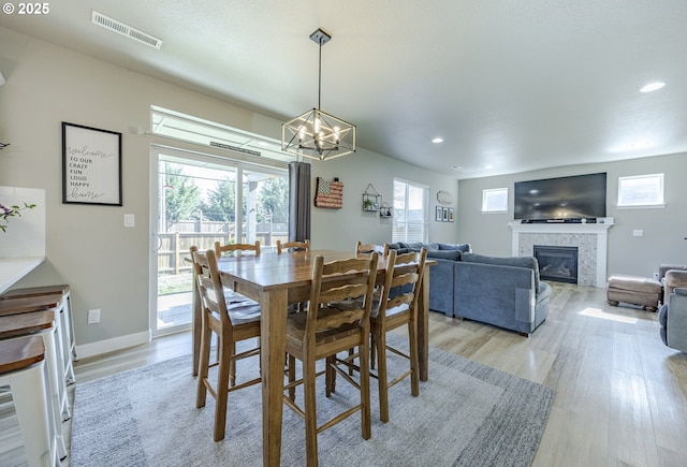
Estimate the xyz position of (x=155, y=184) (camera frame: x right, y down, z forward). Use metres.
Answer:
(-1.93, -0.51, 2.92)

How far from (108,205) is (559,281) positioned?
7962mm

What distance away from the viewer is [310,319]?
1.39 m

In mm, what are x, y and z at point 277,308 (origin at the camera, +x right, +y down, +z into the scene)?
(-306, 348, 1318)

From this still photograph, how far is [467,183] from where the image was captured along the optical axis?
781cm

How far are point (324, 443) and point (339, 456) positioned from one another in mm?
125

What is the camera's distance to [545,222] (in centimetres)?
641

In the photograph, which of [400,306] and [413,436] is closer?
[413,436]

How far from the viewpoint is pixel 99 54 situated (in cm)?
242

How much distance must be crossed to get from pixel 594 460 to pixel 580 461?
3.0 inches

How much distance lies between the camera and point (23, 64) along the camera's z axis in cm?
220

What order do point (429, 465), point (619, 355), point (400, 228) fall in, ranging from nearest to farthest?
point (429, 465) < point (619, 355) < point (400, 228)

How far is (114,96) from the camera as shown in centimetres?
259

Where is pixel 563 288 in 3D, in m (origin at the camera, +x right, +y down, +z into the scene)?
(4.39, 1.10, 5.69)

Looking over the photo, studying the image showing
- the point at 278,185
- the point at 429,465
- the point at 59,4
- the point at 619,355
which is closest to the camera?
the point at 429,465

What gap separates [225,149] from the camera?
3.31 metres

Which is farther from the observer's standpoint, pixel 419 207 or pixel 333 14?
pixel 419 207

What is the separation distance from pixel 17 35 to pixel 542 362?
5031 mm

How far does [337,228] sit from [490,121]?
8.55 ft

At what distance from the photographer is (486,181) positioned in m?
7.45

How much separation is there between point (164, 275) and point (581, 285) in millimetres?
7548

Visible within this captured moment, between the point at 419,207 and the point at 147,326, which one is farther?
the point at 419,207

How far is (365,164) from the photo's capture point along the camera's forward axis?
5.10 metres
